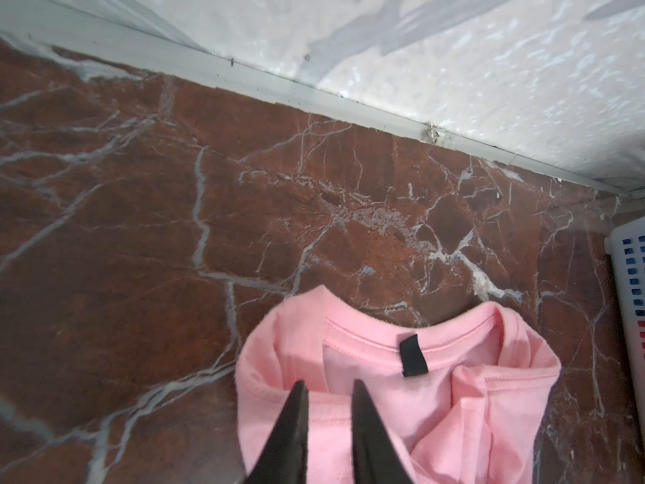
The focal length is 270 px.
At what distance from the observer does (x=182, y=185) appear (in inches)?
4.82

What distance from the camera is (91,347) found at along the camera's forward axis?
0.331 feet

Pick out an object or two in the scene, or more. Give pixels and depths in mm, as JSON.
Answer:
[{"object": "small black neck label", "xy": [413, 354], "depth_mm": 155}]

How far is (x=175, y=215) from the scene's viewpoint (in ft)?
0.392

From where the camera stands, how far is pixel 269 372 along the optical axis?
0.116m

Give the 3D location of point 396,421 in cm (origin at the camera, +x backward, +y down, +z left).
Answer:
(-14.7, 9.1, -4.0)

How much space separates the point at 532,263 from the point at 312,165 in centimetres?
22.2

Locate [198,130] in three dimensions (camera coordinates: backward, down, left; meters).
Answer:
(-0.129, -0.049, 0.058)

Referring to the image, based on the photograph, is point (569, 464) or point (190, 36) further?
point (569, 464)

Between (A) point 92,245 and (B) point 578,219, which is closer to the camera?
(A) point 92,245

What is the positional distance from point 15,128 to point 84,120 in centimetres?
2.0

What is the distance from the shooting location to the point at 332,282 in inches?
5.82

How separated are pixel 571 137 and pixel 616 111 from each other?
0.039m

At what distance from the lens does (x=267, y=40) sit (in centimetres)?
15.2

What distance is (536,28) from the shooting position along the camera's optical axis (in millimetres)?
155

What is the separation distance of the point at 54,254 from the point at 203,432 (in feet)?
0.277

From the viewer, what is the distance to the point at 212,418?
0.114 m

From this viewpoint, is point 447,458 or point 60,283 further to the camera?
point 447,458
